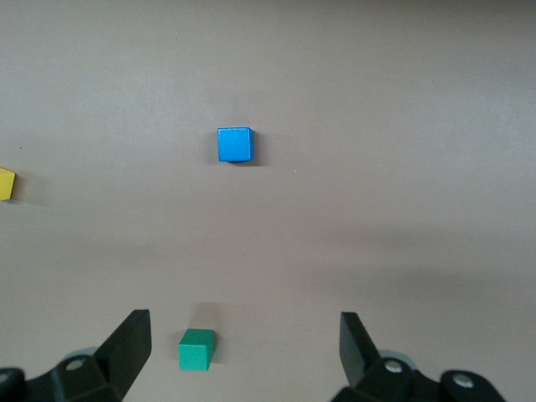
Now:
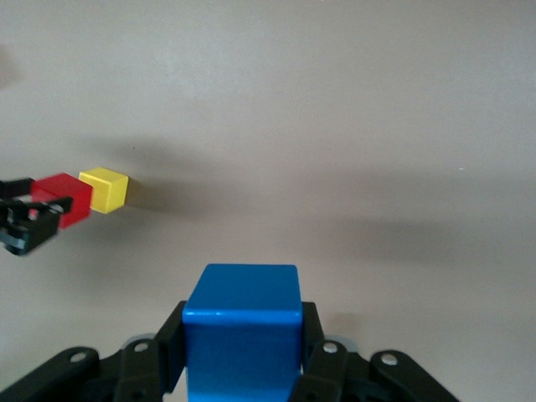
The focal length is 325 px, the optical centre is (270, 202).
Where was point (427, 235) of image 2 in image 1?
[273, 231]
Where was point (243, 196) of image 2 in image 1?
[116, 195]
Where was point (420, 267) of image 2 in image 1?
[269, 260]
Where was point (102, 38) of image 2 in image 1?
out of view
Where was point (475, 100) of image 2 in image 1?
[300, 117]
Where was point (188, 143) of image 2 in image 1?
[69, 148]
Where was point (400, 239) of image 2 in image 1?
[251, 234]
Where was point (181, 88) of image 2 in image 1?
[63, 101]
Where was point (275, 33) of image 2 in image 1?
[139, 60]
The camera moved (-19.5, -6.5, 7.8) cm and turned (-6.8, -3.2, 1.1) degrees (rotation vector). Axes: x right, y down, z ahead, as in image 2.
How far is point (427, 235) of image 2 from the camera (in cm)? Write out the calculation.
Same point in image 1: (273, 231)
Lens distortion: small
Without the rotation = (273, 231) rotated by (6.8, 3.2, -1.1) degrees = (291, 192)
Parallax in x = 291 − 427 = -136 px
Pixels from centre = 291 − 270 = 21 px
Depth = (focal length × move right − pixels from centre × move ahead) / parallax = (325 × (-19.5) − 21 × 7.8) / (-136) = (-6337.5 − 163.8) / (-136) = -6501.3 / (-136) = 47.8 cm
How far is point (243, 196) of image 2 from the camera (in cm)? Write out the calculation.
Same point in image 1: (116, 195)
Lens distortion: small
Without the rotation = (116, 195) rotated by (6.8, 3.2, -1.1) degrees = (136, 160)
Parallax in x = 136 − 243 = -107 px
Pixels from centre = 136 − 270 = -134 px
Depth = (focal length × move right − pixels from centre × move ahead) / parallax = (325 × (-19.5) − (-134) × 7.8) / (-107) = (-6337.5 − (-1045.2)) / (-107) = -5292.3 / (-107) = 49.5 cm
